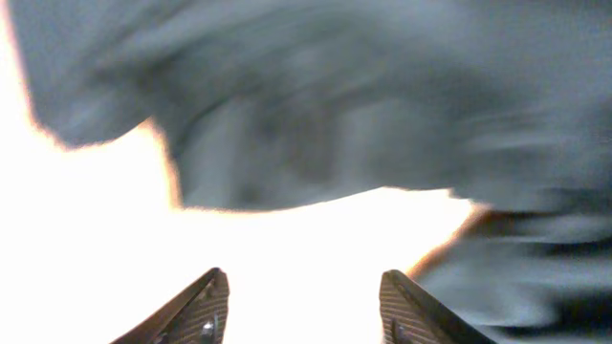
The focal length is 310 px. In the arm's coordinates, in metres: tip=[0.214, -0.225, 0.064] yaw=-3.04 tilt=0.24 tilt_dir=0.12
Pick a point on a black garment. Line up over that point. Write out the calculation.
Black garment: pixel (319, 99)
Spot straight below the gripper: (338, 181)
Offset right in the image ≈ -0.011 m
Offset up in the image ≈ 0.040 m
Image right, in the arm's axes = (cos(yaw), sin(yaw)) = (cos(-3.04), sin(-3.04)) = (-0.995, -0.101)
Image up, in the arm's axes = (-sin(yaw), cos(yaw)) = (0.101, -0.995)
Move = offset right · image right + offset up · image up = -0.011 · (-0.995, -0.101) + 0.040 · (0.101, -0.995) = (0.015, -0.039) m
New position = tip + move = (0.214, -0.225) + (0.015, -0.039) = (0.229, -0.264) m
Length of the move = √(0.015² + (-0.039)²) = 0.042 m
Already lined up (within 0.02 m)? 0.042 ≥ 0.02, so no
